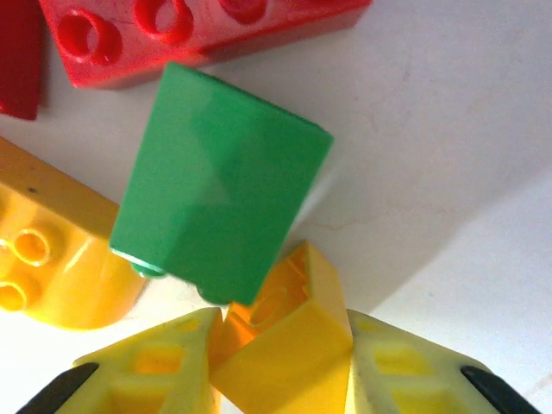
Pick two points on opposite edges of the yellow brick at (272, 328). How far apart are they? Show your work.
Real size ≈ 3.0 cm
Edges: (222, 328), (349, 328)
Size in pixels = 349 - 222 = 127 px
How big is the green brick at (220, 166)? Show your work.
Real size ≈ 3.8 cm
Edges: (171, 273), (253, 96)
Size in pixels = √((253 - 171)² + (273 - 96)²) = 195 px
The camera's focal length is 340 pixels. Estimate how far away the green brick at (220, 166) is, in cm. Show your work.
Distance = focal length × real size / size in pixels = 340 × 3.8 / 195 = 6.6 cm
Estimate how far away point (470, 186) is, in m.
0.091
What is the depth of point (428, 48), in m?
0.082
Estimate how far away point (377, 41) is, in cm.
8.2
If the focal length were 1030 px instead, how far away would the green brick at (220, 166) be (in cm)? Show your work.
Distance = focal length × real size / size in pixels = 1030 × 3.8 / 195 = 20.1 cm
